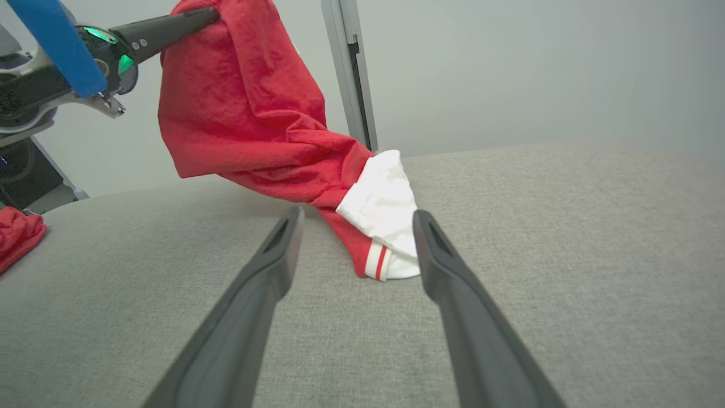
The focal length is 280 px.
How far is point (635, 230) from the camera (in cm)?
21.3
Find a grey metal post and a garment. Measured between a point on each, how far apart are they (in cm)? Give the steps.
Grey metal post: at (348, 68), depth ≈ 59.6 cm
Garment: at (243, 114), depth ≈ 25.4 cm
Difference in the image plane ≈ 22.2 cm
Depth difference = 59.6 - 25.4 = 34.2 cm
Distance = √(difference in the image plane² + depth difference²) = √(22.2² + 34.2²) = 40.8 cm
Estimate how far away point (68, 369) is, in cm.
19.5
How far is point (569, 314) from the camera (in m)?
0.170
